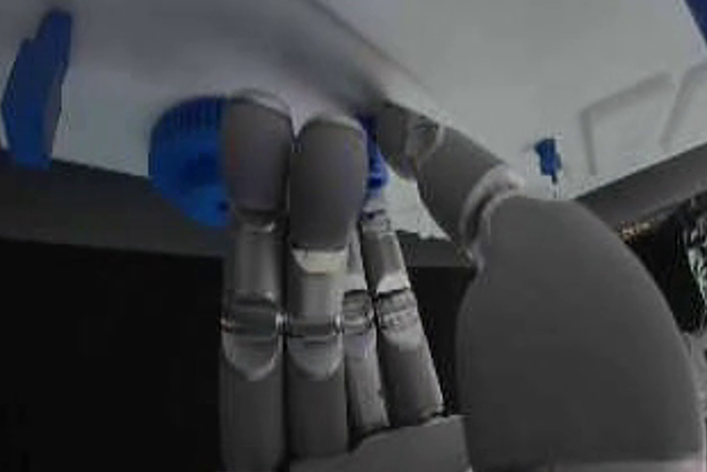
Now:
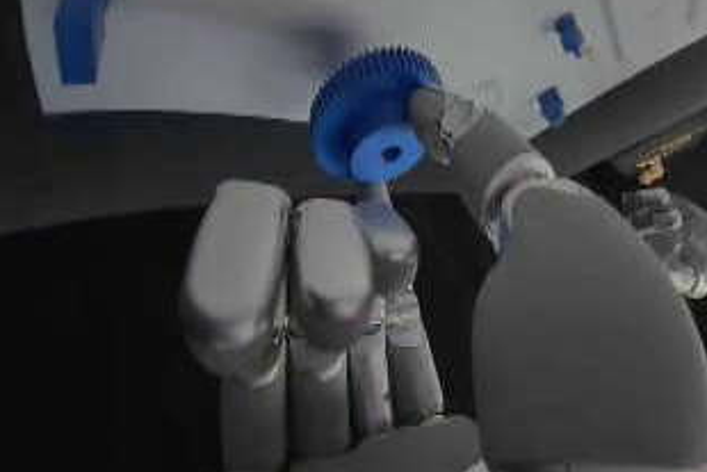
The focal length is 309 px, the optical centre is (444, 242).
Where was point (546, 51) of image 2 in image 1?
[521, 168]
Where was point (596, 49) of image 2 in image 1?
[571, 168]
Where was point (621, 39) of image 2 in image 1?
[596, 161]
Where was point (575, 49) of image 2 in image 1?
[552, 173]
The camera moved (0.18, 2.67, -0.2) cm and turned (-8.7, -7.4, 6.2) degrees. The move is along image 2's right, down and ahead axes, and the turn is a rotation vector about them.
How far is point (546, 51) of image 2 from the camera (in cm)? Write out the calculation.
In image 1: (521, 168)
Lens distortion: too large to triangulate
Depth ≈ 18.3 cm
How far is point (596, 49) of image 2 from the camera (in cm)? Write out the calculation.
In image 1: (571, 168)
Lens distortion: too large to triangulate
Depth ≈ 19.4 cm
